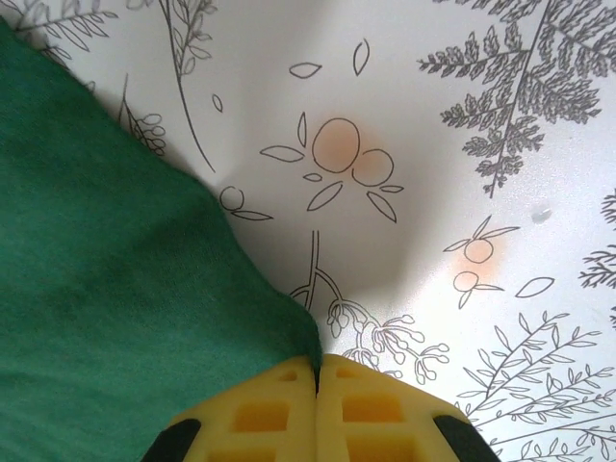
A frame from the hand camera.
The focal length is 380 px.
Operator: How far would I have to move to get from the cloth at [144, 250] to pixel [560, 69] in a straight line?
(a) 156 mm (b) 104 mm
Robot: b
Operator: How far would I have to move to get from pixel [299, 325] to pixel [596, 90] in a straight line?
(a) 43 mm (b) 332 mm (c) 85 mm (d) 169 mm
Robot: c
Operator: How far would I have to move to get from pixel [342, 348] to pixel [225, 398] in a straight line?
(a) 48 mm (b) 99 mm (c) 23 mm
Robot: a
Operator: How far would I have to move to get from pixel [565, 447] to pixel [590, 362] in a straight line?
(a) 14 mm (b) 21 mm (c) 9 mm (d) 33 mm
Robot: d
Operator: Is pixel [596, 90] farther from the camera than pixel [299, 325]?
(a) Yes (b) No
Robot: b
Operator: depth of the cloth at [144, 250]
(a) 99 mm (b) 62 mm
Robot: a
